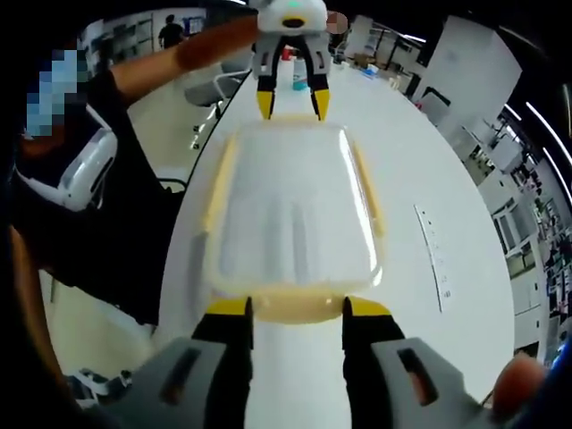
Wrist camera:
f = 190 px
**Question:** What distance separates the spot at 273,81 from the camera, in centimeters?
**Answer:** 19.0 centimeters

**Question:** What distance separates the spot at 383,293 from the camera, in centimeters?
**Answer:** 30.8 centimeters

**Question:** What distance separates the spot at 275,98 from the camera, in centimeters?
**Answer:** 63.9 centimeters

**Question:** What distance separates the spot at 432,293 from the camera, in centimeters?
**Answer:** 31.6 centimeters

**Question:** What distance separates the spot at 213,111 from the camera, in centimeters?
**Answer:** 184.0 centimeters

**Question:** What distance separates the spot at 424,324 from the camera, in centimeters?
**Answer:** 27.7 centimeters

